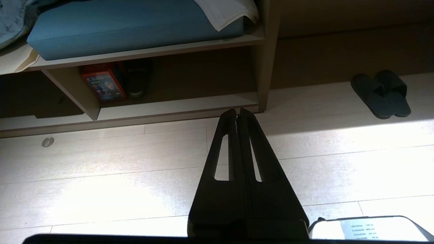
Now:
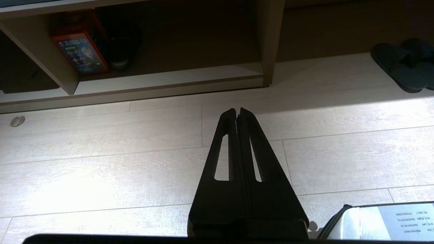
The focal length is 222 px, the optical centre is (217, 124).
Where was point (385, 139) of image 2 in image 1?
[358, 160]
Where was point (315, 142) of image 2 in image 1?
[301, 162]
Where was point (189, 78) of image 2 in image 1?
[196, 106]
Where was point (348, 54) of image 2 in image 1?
[331, 83]
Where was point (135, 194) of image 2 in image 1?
[153, 206]
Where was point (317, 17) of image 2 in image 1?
[306, 47]
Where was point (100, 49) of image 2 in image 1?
[120, 82]
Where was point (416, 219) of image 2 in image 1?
[365, 229]
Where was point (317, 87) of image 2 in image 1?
[304, 113]
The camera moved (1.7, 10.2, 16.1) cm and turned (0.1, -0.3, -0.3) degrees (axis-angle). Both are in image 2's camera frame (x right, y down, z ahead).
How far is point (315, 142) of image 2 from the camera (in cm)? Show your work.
Same point in image 1: (301, 162)
Lens distortion: small
With the camera's turn undone = (301, 162) rotated by (-0.1, 0.3, 0.3) degrees = (302, 163)
Disparity in y = 163 - 142 = 21 px
Pixels from centre = 163 - 124 = 39 px
Depth = (focal length * move down - pixels from centre * move ahead) / disparity = (222 * 10.2 - 39 * 16.1) / 21 = (2264.4 - 627.9) / 21 = 1636.5 / 21 = 77.9 cm
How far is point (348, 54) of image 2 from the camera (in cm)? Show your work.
Same point in image 1: (331, 83)
Lens distortion: small
With the camera's turn undone = (331, 83) rotated by (-0.1, 0.3, 0.3) degrees = (333, 84)
Disparity in y = 84 - 54 = 30 px
Pixels from centre = 84 - 124 = -40 px
Depth = (focal length * move down - pixels from centre * move ahead) / disparity = (222 * 10.2 - (-40) * 16.1) / 30 = (2264.4 - (-644)) / 30 = 2908.4 / 30 = 96.9 cm
